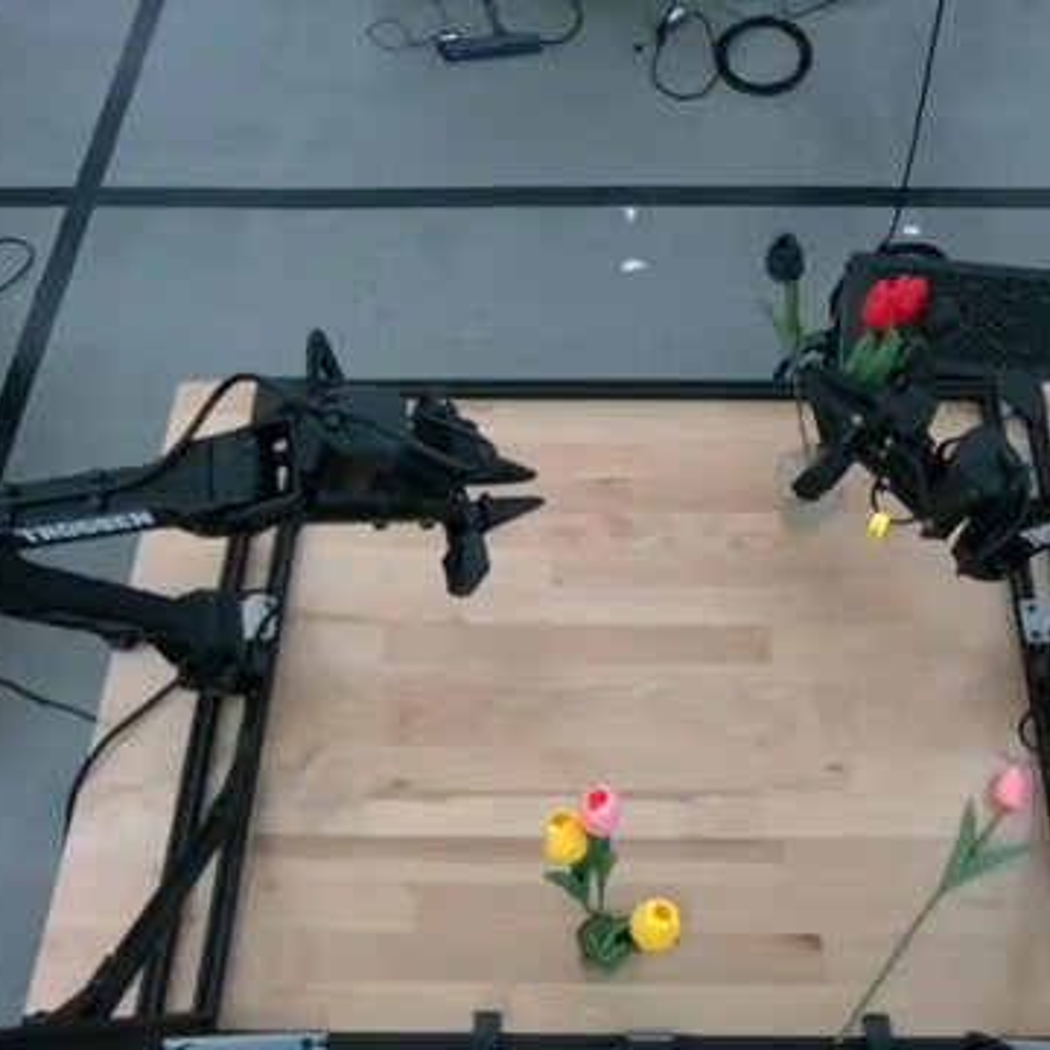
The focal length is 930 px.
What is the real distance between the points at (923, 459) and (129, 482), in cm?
68.3
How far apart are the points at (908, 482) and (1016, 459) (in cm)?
10.2
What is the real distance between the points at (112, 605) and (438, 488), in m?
0.338
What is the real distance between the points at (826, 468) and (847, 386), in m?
0.102
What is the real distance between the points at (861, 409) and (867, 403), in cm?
1.4
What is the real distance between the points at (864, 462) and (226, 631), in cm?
64.9
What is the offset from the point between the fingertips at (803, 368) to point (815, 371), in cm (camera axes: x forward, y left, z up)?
-0.6, -1.1, -0.4
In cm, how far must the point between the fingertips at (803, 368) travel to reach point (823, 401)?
4.3
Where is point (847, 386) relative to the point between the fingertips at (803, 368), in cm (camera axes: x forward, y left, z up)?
-1.0, -4.1, -1.9
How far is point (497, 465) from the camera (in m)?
0.818
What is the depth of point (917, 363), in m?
0.920
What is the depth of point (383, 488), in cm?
73.5
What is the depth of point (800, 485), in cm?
89.5
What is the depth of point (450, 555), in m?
0.756
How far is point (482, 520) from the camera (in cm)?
76.9
